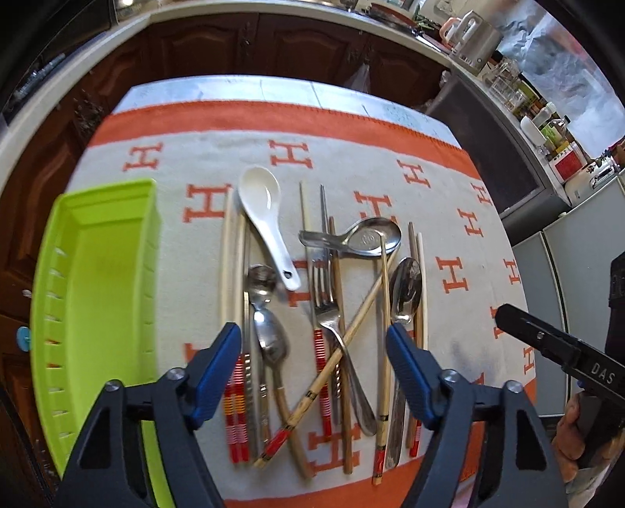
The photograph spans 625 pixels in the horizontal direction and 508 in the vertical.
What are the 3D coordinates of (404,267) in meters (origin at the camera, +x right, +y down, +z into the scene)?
(0.085, 0.002, 0.209)

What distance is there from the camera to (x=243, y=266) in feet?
0.641

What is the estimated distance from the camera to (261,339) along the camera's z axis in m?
0.175

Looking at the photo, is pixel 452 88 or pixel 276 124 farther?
pixel 452 88

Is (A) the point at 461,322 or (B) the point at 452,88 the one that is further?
(B) the point at 452,88

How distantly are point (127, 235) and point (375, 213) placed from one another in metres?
0.255

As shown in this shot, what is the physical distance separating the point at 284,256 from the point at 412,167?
24.4 cm

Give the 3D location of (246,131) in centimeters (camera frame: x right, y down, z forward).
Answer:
(-7.8, -16.2, 25.3)

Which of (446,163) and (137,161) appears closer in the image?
(137,161)

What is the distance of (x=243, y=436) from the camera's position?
0.473 feet

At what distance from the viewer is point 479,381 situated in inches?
8.40

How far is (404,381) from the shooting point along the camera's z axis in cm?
8.4

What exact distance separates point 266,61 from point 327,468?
972mm

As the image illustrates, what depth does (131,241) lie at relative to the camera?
0.174m

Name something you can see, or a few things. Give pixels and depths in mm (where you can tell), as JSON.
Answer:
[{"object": "lime green tray", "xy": [98, 293]}, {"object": "grey cabinet", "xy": [492, 156], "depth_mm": 555}, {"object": "orange-and-white cloth", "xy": [449, 219], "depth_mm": 289}, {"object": "white ceramic spoon", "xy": [266, 219], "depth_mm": 209}, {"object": "steel ladle spoon", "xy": [367, 238], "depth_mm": 234}, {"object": "fork", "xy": [328, 309], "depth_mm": 195}]

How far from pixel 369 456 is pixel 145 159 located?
382 mm

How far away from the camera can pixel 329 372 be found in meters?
0.173

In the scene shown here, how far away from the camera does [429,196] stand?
29.3cm
